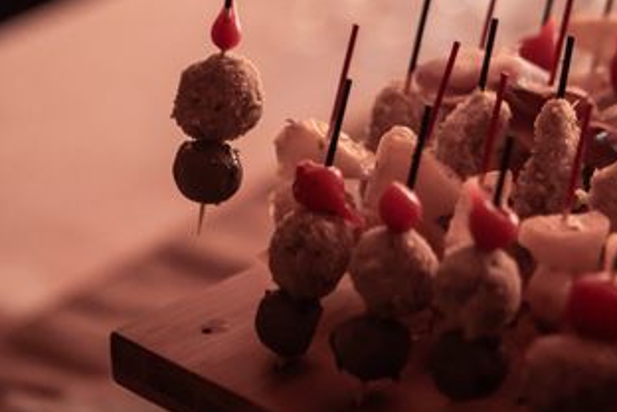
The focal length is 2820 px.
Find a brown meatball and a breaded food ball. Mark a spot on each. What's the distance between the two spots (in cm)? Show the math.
Brown meatball: at (218, 98), depth ≈ 84.3 cm
Breaded food ball: at (477, 292), depth ≈ 76.8 cm
Difference in the image plane ≈ 9.0 cm
Depth difference = 84.3 − 76.8 = 7.5 cm
Distance = √(difference in the image plane² + depth difference²) = √(9.0² + 7.5²) = 11.7 cm
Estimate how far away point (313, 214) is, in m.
0.82
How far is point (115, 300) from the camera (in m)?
1.17
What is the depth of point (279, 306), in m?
0.81
